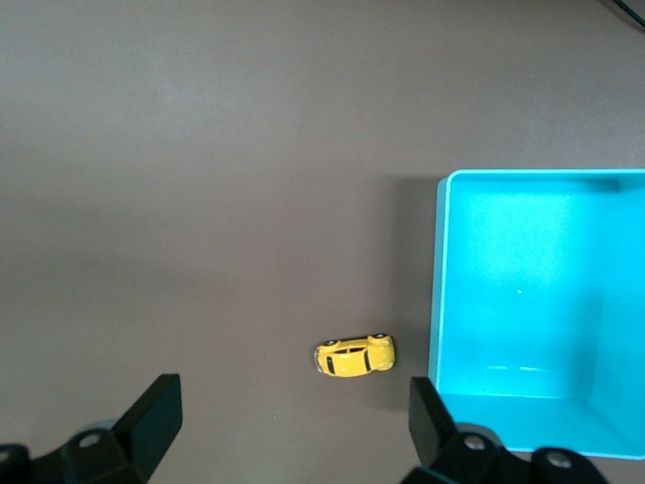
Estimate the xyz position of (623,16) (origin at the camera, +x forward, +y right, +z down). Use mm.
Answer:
(450, 346, -263)

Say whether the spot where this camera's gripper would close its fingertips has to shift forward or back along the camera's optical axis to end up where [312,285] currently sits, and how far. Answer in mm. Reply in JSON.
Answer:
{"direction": "forward", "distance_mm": 378}

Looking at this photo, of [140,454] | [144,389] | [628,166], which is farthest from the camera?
[144,389]

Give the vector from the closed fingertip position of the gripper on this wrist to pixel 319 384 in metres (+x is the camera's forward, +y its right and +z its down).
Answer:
(0.403, 0.004, 0.146)

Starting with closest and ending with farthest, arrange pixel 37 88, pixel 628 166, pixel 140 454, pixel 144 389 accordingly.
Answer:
pixel 140 454 < pixel 628 166 < pixel 37 88 < pixel 144 389

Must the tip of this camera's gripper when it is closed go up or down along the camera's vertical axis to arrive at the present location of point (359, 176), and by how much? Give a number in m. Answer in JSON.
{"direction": "up", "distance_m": 0.147}

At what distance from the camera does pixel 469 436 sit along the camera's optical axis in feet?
0.350

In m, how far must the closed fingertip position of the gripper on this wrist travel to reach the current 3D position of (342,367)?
0.375

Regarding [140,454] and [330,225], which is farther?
[330,225]

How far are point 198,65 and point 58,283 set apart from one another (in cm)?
38.1

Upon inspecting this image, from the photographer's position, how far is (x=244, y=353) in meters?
0.569

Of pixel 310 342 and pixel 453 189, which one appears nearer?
pixel 453 189

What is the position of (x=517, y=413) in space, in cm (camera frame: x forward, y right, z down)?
(50.4, 25.1, 22.2)

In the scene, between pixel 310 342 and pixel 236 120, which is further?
pixel 310 342

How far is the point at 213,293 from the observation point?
0.557 m

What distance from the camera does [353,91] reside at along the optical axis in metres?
0.492

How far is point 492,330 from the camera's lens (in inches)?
20.74

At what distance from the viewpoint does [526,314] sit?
0.518 m

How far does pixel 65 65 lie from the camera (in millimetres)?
521

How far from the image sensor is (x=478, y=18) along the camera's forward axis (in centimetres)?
46.4

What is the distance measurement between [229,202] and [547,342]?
1.545ft

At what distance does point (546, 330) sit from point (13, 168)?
77.7 centimetres

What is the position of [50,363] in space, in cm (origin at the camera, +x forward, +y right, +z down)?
(60.3, -42.8, 18.7)

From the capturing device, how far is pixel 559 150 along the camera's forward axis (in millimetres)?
480

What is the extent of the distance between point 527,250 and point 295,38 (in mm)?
402

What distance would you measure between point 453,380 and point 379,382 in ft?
0.337

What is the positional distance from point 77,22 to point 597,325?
78.6 cm
